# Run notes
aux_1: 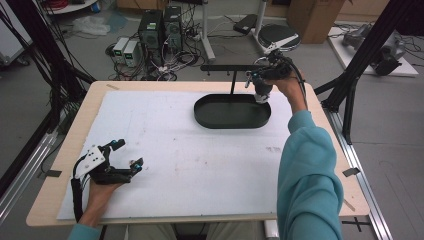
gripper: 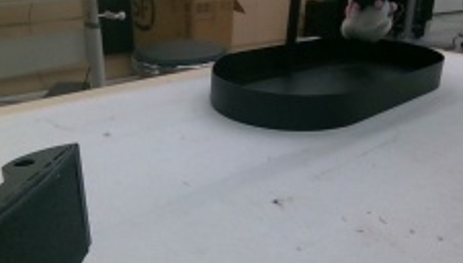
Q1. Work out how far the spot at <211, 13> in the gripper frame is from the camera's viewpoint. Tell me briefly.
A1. Maybe 224.8 cm.

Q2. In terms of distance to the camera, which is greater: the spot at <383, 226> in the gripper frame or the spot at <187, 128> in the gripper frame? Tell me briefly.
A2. My answer is the spot at <187, 128> in the gripper frame.

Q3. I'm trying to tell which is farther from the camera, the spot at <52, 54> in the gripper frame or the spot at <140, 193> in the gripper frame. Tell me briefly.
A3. The spot at <52, 54> in the gripper frame is the more distant one.

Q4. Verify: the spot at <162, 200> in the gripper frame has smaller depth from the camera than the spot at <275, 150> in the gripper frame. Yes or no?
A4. Yes.

